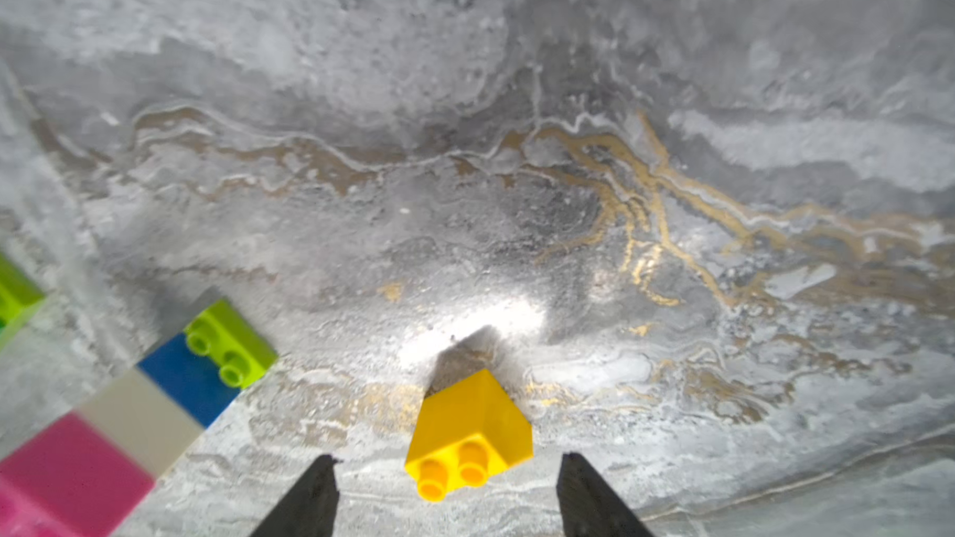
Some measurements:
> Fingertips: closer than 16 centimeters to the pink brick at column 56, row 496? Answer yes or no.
Yes
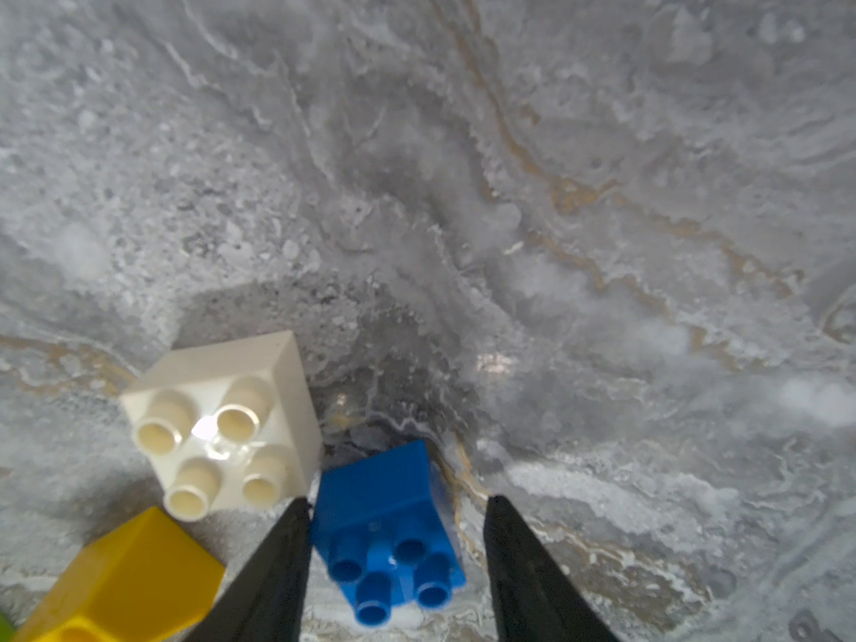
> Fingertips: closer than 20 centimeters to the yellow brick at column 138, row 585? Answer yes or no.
Yes
